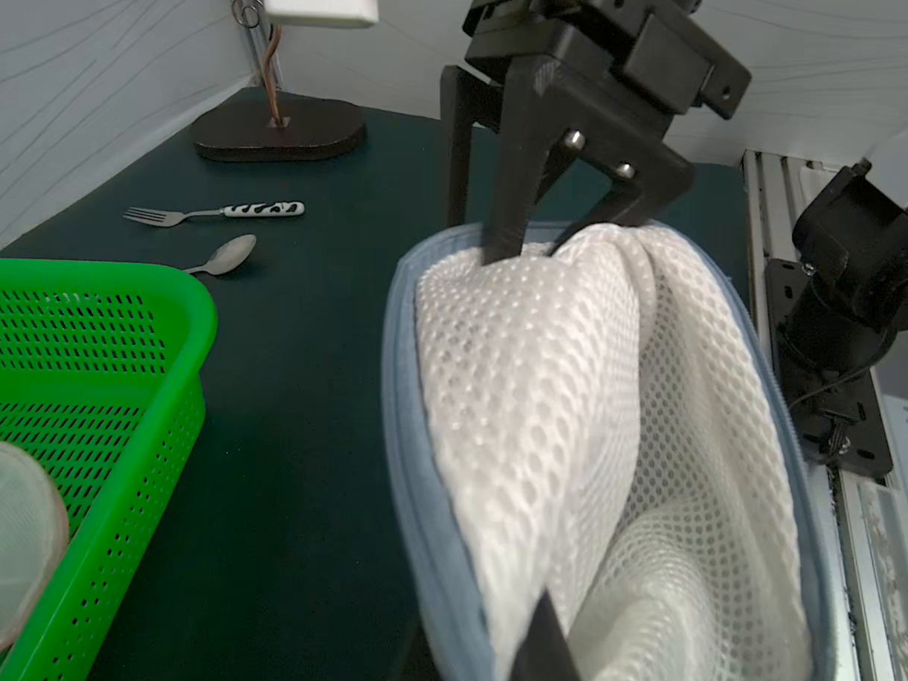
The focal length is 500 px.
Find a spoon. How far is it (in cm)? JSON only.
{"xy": [234, 250], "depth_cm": 47.9}
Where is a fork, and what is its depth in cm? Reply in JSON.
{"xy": [264, 210], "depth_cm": 53.6}
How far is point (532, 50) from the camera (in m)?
0.154
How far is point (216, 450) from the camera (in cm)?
35.6
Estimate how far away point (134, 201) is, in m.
0.558
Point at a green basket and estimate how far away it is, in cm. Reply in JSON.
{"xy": [45, 355], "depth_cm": 37.2}
